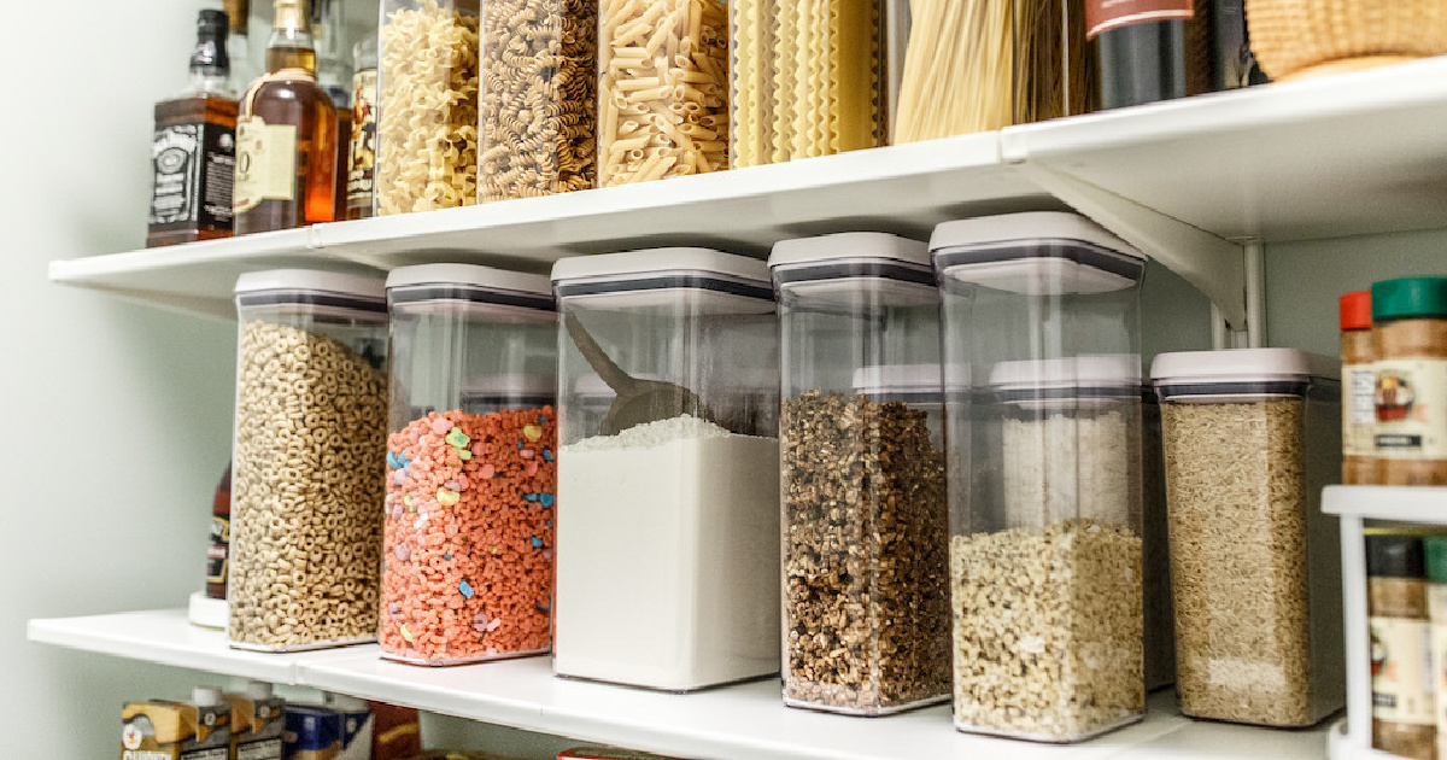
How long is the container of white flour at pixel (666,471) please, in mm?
244 millimeters.
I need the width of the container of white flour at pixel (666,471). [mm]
118 millimeters.
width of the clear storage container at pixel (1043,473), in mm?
93 millimeters.
